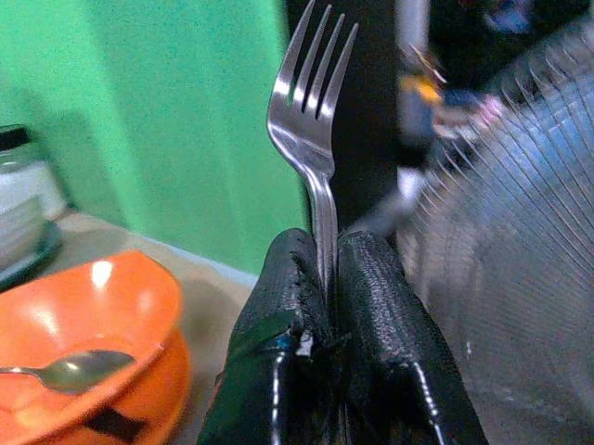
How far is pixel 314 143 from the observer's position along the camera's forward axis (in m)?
0.120

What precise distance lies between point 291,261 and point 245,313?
1.5 cm

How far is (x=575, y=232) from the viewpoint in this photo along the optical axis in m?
0.229

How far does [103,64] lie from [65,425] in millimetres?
358

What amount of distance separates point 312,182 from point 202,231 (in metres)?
0.316

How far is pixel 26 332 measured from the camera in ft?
0.984

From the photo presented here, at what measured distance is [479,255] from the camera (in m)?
0.278

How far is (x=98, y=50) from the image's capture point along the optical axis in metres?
0.398

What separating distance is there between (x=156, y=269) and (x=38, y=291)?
0.333 ft

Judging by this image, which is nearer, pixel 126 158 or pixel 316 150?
pixel 316 150

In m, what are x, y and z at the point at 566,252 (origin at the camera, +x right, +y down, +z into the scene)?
(0.172, 0.021, 0.237)

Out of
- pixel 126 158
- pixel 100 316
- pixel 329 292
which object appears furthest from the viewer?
pixel 126 158

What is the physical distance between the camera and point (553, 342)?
0.260 metres

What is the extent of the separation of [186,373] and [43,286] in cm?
15.7

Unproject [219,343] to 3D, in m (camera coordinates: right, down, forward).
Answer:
(-0.062, 0.102, 0.306)

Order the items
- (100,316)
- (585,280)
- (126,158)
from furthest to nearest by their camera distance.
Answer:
1. (126,158)
2. (100,316)
3. (585,280)

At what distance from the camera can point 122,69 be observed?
0.383 metres

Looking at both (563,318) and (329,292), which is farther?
(563,318)

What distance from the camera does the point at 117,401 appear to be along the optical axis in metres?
0.212

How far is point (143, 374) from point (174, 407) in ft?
0.115

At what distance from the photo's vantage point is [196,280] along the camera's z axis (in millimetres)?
393

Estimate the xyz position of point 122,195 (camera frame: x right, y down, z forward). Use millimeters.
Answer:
(-226, -31, 489)

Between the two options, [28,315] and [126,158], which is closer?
[28,315]
